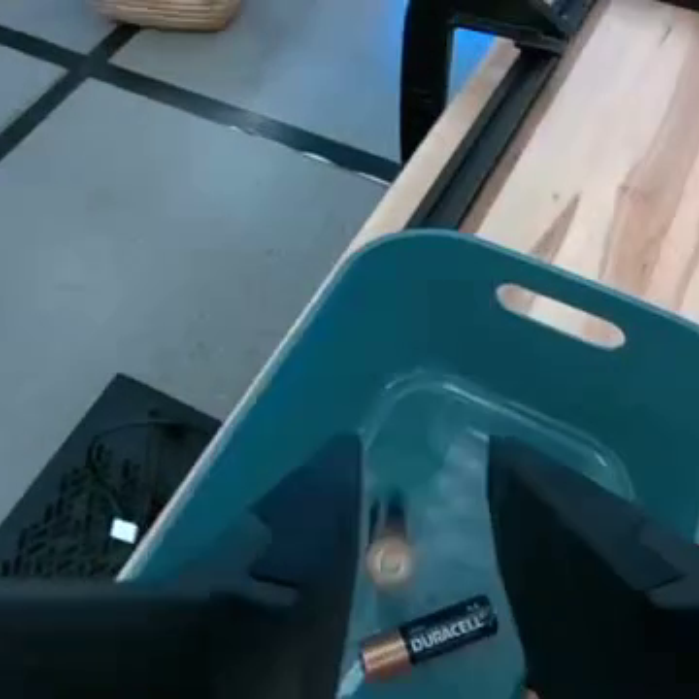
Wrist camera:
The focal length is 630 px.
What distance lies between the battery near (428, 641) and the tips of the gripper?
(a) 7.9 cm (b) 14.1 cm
(b)
